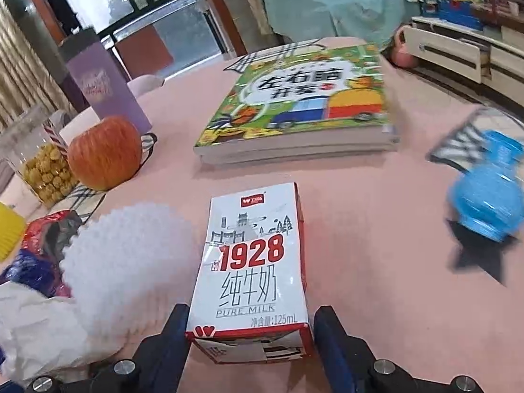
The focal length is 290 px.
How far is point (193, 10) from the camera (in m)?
2.699
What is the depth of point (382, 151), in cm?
18.0
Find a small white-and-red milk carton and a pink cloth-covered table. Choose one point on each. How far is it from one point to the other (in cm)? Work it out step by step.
Small white-and-red milk carton: pixel (252, 270), depth: about 10.2 cm
Pink cloth-covered table: pixel (410, 337), depth: about 10.2 cm
Gap in the image plane: about 7.2 cm
Depth gap = 10.2 - 10.2 = 0.0 cm
Distance = sqrt(gap in the image plane^2 + depth gap^2) = sqrt(7.2^2 + 0.0^2) = 7.2 cm
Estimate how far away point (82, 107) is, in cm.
214.4
